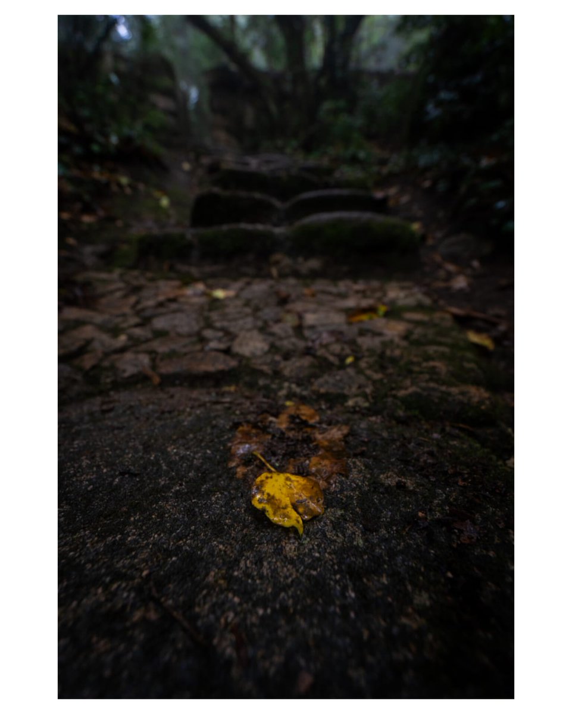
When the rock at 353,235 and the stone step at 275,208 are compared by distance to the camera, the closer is the rock.
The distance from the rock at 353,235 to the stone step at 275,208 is 0.59 metres.
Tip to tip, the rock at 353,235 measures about 0.52 metres.
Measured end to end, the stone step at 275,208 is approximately 0.97 metres.
